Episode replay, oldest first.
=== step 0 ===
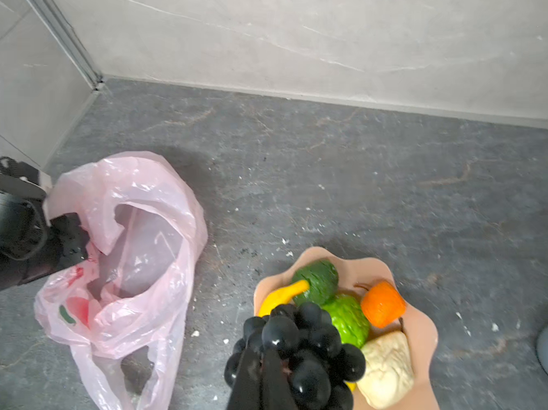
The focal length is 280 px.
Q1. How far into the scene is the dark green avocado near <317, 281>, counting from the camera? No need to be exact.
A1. 377 mm.

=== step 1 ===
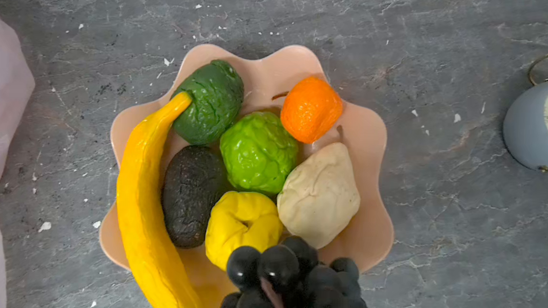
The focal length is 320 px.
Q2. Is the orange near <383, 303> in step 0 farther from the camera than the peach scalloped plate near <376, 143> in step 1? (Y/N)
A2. Y.

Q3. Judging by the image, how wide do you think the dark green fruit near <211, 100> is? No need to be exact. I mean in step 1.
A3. 72 mm.

